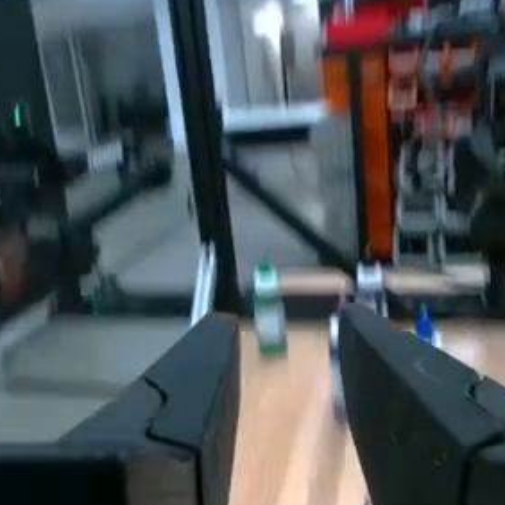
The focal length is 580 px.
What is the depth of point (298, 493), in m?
0.464
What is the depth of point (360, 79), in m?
2.620
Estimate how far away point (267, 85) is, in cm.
502.2
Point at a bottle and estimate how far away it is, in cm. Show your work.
Position in the image: (269, 296)
Endpoints: (263, 260), (273, 353)
Size in the image = √((273 - 263)² + (353 - 260)²) = 94 px
Physical size ≈ 11.1 cm
Distance = focal length × physical size / size in the image = 580 × 11.1 / 94 = 68.5 cm
